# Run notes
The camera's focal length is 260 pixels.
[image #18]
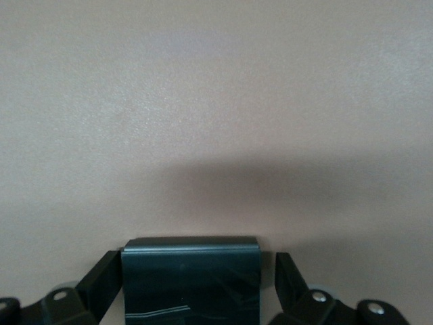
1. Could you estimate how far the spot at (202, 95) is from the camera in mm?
approximately 146 mm
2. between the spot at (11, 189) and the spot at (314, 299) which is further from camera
the spot at (11, 189)
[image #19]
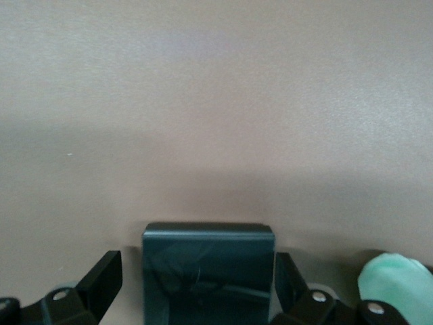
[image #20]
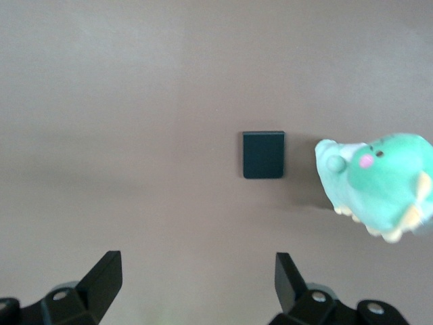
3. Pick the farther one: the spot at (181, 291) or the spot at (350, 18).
the spot at (181, 291)
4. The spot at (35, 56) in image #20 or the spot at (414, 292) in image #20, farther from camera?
the spot at (414, 292) in image #20
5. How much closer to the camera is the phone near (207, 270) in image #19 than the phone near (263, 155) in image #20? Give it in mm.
319 mm
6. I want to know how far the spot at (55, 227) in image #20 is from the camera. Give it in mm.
approximately 524 mm
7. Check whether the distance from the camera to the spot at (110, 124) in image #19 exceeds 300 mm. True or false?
false
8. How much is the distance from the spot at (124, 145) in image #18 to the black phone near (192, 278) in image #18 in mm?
approximately 80 mm
